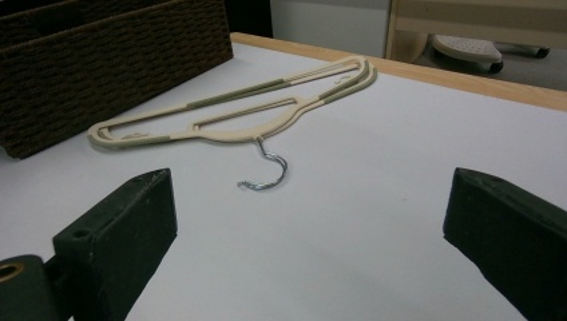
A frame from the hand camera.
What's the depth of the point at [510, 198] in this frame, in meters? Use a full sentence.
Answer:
Measured from the camera, the point at [510, 198] is 0.07 m away.
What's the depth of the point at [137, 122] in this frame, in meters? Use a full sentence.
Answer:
Measured from the camera, the point at [137, 122] is 0.42 m away.
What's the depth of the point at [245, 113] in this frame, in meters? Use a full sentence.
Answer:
Measured from the camera, the point at [245, 113] is 0.40 m away.
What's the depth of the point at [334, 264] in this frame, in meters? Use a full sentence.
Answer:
Measured from the camera, the point at [334, 264] is 0.22 m away.
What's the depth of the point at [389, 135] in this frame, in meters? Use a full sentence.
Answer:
Measured from the camera, the point at [389, 135] is 0.33 m away.
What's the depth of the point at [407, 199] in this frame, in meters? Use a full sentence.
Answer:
Measured from the camera, the point at [407, 199] is 0.26 m away.
